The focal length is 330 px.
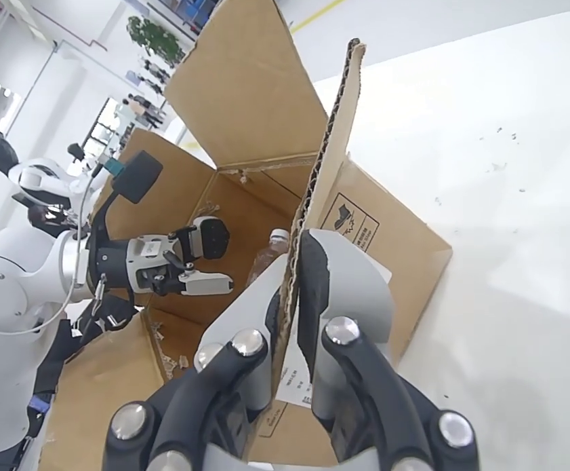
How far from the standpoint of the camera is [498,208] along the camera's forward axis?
0.285m

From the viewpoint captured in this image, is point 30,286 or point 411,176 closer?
point 30,286

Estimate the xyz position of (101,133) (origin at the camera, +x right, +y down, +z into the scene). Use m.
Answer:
(-3.555, -1.937, 6.409)

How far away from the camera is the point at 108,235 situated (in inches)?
14.55

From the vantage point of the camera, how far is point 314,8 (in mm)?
3316

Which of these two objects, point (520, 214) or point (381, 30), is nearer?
point (520, 214)

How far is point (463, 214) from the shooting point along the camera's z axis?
31.2 centimetres

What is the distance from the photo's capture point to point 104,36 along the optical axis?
20.453 ft

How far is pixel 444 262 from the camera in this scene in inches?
11.32

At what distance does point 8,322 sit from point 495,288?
1.548 feet

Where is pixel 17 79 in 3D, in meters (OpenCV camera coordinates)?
(-5.235, -3.050, 6.421)

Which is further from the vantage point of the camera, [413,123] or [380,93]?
[380,93]

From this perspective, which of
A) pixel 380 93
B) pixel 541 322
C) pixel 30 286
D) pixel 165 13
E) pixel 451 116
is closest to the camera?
pixel 541 322

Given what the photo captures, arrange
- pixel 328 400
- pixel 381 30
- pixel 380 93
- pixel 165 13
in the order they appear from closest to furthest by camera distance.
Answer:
pixel 328 400, pixel 380 93, pixel 381 30, pixel 165 13

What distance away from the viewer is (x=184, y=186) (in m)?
0.426

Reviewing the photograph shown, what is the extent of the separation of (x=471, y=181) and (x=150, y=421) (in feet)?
1.142

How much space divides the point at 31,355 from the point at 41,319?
0.061m

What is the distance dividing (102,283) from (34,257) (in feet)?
0.244

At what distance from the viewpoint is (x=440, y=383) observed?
256 mm

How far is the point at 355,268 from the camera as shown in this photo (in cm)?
9.3

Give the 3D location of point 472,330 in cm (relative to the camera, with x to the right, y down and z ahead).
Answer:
(15.4, 7.9, 25.6)

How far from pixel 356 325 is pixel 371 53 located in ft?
7.271

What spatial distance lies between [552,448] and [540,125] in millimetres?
269
